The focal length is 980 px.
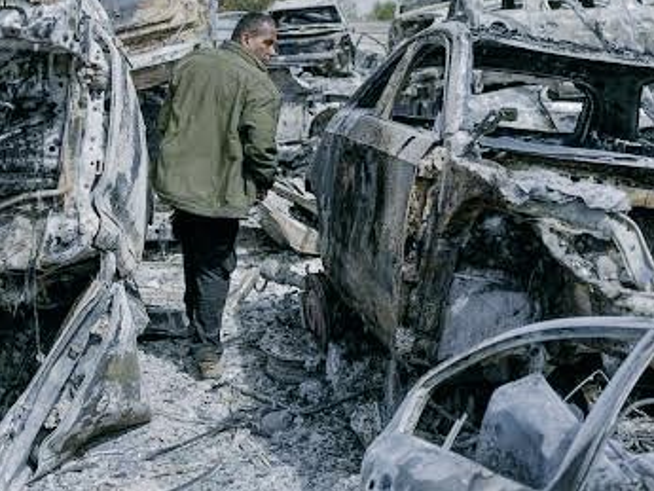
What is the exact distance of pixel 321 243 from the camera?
5778 millimetres

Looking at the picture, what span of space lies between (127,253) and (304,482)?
4.18ft

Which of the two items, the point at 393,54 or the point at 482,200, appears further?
the point at 393,54

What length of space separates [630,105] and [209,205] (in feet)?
7.92

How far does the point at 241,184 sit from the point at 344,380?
47.7 inches

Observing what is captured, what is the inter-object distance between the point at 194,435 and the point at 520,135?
2782 millimetres

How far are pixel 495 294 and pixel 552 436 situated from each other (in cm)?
152

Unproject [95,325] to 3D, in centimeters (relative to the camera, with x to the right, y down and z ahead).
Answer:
(-93, 32, 390)

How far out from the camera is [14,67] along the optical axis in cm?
388

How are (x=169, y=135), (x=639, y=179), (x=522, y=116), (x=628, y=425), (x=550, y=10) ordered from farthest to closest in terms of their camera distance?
1. (x=550, y=10)
2. (x=522, y=116)
3. (x=169, y=135)
4. (x=639, y=179)
5. (x=628, y=425)

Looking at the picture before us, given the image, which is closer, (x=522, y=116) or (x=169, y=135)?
(x=169, y=135)

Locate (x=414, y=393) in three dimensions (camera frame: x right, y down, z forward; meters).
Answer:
(0.27, 0.47, 3.16)

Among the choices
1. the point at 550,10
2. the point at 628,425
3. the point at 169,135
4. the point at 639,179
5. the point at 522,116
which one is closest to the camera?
the point at 628,425

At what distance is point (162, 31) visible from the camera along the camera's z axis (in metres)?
7.79

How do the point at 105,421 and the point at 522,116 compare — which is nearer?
the point at 105,421

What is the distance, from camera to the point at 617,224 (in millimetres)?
3632

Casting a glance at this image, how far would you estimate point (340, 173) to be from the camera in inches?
211

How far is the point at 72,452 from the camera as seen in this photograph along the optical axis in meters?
4.19

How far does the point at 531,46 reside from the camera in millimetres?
4763

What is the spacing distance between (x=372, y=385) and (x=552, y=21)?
6.46 meters

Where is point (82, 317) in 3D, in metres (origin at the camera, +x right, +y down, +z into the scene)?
(-0.98, 0.29, 3.86)

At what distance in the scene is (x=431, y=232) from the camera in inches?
162

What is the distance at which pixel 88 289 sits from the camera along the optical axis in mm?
3956
